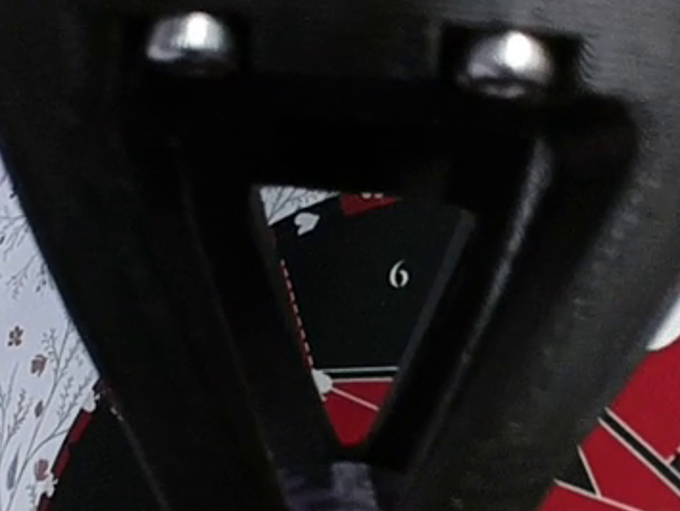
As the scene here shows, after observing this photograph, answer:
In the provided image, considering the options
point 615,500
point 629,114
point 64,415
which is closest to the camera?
point 629,114

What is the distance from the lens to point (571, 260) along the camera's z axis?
4.4 cm

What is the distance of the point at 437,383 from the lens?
2.69 inches

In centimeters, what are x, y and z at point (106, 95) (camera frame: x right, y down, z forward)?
(-1.6, -1.1, 4.1)

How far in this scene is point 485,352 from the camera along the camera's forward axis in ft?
0.163

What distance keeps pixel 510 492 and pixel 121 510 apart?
328mm

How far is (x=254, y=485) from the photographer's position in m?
0.052

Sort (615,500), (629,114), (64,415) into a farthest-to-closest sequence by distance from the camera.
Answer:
1. (64,415)
2. (615,500)
3. (629,114)

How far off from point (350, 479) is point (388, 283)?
0.253 meters

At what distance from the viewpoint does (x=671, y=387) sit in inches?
9.58

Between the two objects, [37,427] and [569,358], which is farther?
[37,427]

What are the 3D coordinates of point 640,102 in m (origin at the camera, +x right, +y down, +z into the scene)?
(0.019, -0.010, 0.039)

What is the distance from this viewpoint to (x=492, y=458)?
0.050 meters

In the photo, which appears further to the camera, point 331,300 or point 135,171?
point 331,300

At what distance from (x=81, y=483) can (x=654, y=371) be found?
0.308 metres

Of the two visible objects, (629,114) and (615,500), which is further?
(615,500)

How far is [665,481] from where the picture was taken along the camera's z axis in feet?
0.750

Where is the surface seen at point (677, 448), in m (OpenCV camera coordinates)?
(0.135, 0.078, 0.232)

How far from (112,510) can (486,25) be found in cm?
35.7

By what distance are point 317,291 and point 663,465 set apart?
187 mm

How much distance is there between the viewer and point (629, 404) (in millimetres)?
249

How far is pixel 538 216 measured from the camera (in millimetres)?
46
